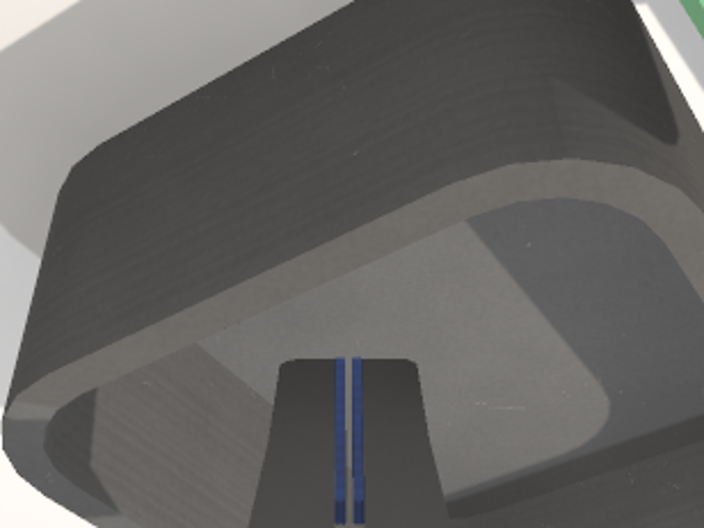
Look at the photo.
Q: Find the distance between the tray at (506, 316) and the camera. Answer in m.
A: I'd estimate 0.166 metres.
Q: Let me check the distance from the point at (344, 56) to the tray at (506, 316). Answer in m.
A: 0.060 metres
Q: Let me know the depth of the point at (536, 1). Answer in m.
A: It's 0.113 metres away.
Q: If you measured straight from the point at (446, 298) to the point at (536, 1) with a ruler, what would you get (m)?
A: Close to 0.060 metres.
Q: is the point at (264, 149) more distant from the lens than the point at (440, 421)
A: Nope.
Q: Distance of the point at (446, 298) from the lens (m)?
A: 0.163 metres.
